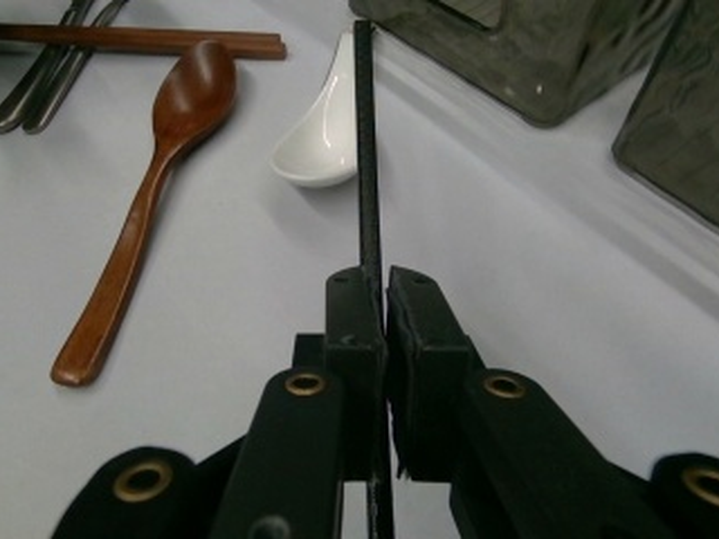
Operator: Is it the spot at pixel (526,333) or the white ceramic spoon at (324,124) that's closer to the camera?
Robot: The spot at pixel (526,333).
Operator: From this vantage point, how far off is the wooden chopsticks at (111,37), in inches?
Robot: Approximately 10.9 inches.
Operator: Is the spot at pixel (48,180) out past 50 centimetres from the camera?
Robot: Nope.
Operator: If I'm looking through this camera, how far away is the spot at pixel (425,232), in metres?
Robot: Approximately 0.195 metres.
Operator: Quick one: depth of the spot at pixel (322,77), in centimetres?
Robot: Approximately 25.4 centimetres.
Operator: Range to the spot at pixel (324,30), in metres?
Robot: Approximately 0.277 metres.
